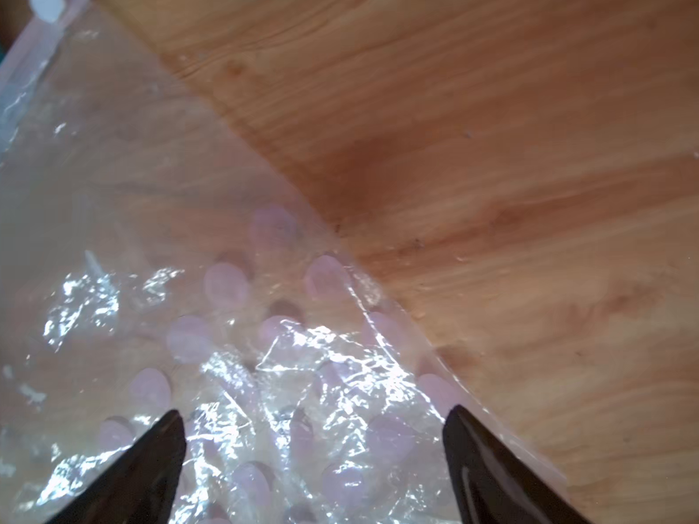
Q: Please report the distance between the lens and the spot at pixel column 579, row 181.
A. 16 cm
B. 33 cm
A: A. 16 cm
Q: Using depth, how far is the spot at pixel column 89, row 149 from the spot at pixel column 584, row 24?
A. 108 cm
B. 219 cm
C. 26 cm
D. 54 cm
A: C. 26 cm
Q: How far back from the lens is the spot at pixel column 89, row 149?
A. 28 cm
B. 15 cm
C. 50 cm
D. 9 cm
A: B. 15 cm
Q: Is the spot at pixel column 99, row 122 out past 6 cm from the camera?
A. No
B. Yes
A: B. Yes
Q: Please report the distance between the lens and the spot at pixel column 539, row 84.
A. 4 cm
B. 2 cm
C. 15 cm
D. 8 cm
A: C. 15 cm
